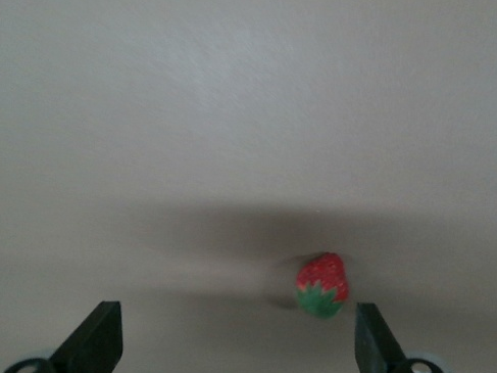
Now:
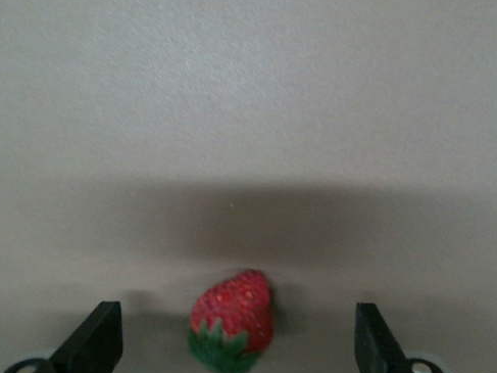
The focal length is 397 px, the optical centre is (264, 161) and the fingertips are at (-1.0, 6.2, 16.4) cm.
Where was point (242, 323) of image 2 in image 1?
[332, 283]
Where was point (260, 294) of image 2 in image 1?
[340, 267]
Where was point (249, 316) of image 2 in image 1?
[336, 279]
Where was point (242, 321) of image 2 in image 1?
[332, 282]
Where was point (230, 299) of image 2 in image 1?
[323, 269]
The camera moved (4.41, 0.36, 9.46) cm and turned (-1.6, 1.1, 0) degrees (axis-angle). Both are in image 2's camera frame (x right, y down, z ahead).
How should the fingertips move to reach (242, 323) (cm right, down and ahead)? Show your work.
Match in image 1: (332, 283)
Lens distortion: small
Corrected for the turn = (332, 283) rotated by (1.6, -1.1, 0) degrees = (324, 271)
Disparity in x = 324 - 242 = 82 px
Pixels from centre = 324 - 264 = 60 px
Depth = (focal length * move right - pixels from centre * move ahead) / disparity = (397 * 4.41 - 60 * 9.46) / 82 = (1750.77 - 567.6) / 82 = 1183.17 / 82 = 14.4 cm
Right of the camera = (x - centre x) * depth / focal length = (242 - 264) * 14.4 / 397 = -0.8 cm
Down from the camera = (y - centre y) * depth / focal length = (323 - 161) * 14.4 / 397 = 5.9 cm
From the fingertips = (right, down, depth) - fingertips = (-0.8, 5.9, 14.4) - (-1.0, 6.2, 16.4) = (0.2, -0.3, -2.0) cm
Would closing now pinch that exact spot? yes
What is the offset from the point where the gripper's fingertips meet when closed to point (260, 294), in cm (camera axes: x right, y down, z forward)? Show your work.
Match in image 1: (340, 267)
Lens distortion: small
Corrected for the turn = (340, 267) rotated by (1.6, -1.1, 0) degrees = (332, 255)
Disparity in x = 332 - 260 = 72 px
Pixels from centre = 332 - 264 = 68 px
Depth = (focal length * move right - pixels from centre * move ahead) / disparity = (397 * 4.41 - 68 * 9.46) / 72 = (1750.77 - 643.28) / 72 = 1107.49 / 72 = 15.4 cm
Right of the camera = (x - centre x) * depth / focal length = (260 - 264) * 15.4 / 397 = -0.2 cm
Down from the camera = (y - centre y) * depth / focal length = (294 - 161) * 15.4 / 397 = 5.2 cm
From the fingertips = (right, down, depth) - fingertips = (-0.2, 5.2, 15.4) - (-1.0, 6.2, 16.4) = (0.8, -1.0, -1.0) cm
Would closing now pinch that exact spot? maybe
